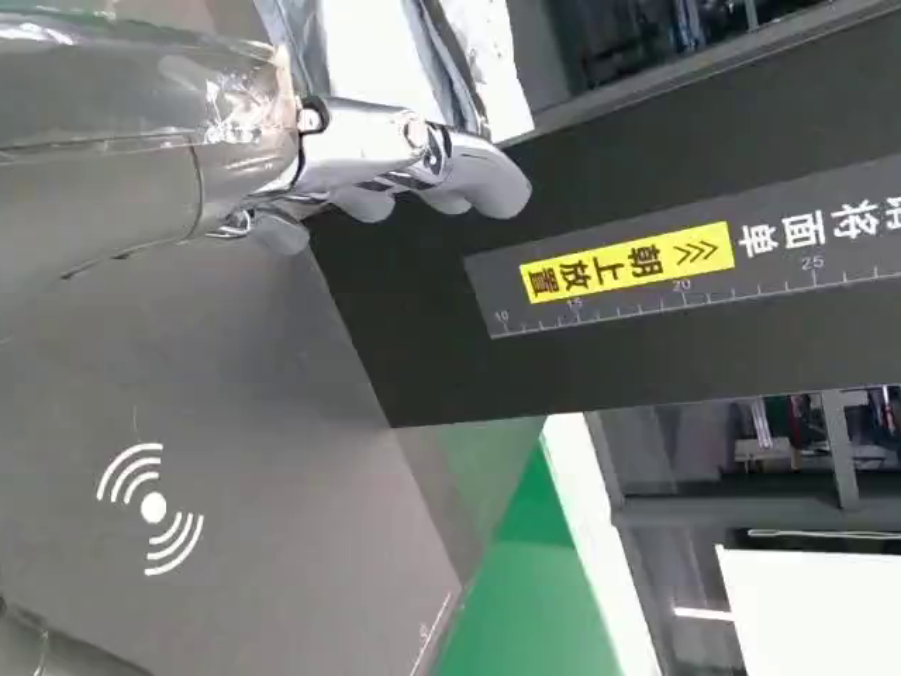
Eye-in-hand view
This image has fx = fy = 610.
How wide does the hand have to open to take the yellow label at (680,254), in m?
approximately 0.020 m
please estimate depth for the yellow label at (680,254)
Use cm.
approximately 25.2 cm
